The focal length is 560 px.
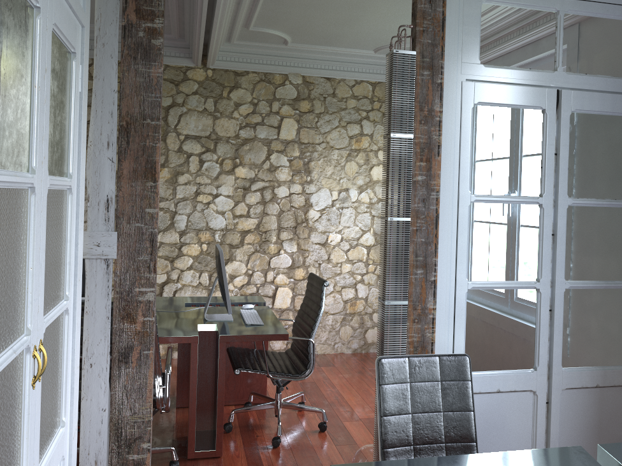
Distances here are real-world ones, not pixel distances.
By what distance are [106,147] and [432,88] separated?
5.03 feet

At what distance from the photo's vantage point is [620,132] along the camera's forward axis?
2938 mm

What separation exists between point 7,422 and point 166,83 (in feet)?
14.1

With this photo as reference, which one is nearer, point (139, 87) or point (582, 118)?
point (139, 87)

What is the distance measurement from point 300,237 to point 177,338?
95.6 inches

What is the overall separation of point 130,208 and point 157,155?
27 centimetres

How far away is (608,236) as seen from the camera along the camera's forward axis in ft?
9.72

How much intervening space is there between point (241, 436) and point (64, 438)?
6.08 ft

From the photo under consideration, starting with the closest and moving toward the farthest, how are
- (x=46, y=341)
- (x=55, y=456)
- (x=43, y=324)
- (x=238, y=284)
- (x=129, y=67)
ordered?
(x=43, y=324), (x=46, y=341), (x=55, y=456), (x=129, y=67), (x=238, y=284)

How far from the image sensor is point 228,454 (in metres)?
3.51

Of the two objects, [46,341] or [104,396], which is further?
[104,396]

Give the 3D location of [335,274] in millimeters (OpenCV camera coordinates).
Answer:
(248, 419, 5729)

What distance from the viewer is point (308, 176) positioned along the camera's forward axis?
5588 mm

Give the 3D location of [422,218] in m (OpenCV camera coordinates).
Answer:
(0.54, -0.07, 2.71)

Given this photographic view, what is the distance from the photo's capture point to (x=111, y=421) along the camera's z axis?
2556 mm

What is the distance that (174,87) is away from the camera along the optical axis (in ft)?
17.3

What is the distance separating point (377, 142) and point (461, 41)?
9.95 ft

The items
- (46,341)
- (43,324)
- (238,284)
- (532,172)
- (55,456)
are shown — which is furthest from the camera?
(238,284)

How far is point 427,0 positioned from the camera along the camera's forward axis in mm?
2638

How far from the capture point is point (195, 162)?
5.35 meters

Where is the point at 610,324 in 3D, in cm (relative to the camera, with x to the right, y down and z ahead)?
(158, 49, 300)

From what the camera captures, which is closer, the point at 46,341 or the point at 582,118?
the point at 46,341

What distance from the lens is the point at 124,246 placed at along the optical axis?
251 cm
